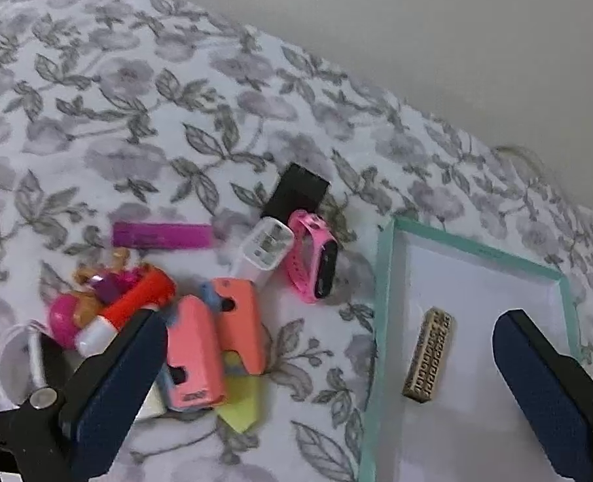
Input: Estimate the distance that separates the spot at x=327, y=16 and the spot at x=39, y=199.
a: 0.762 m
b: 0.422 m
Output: b
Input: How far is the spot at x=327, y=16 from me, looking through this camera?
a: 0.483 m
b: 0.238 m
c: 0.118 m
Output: a
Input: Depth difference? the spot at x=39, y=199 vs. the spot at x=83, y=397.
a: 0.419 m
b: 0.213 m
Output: b
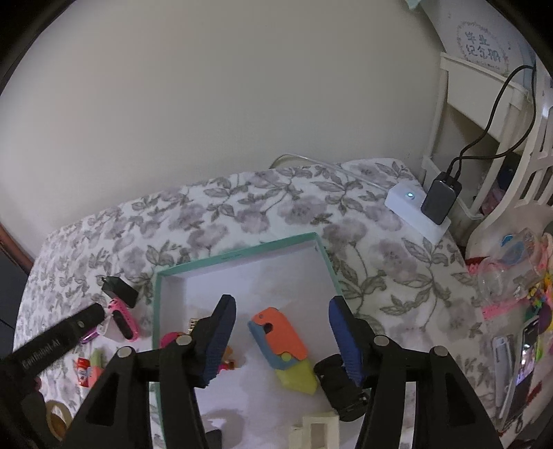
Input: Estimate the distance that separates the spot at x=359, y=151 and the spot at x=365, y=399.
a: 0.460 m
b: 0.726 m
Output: a
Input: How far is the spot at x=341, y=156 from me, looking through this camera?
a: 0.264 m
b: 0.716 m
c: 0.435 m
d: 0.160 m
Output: c
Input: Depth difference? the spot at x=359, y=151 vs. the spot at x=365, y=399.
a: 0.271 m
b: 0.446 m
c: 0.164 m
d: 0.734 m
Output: a
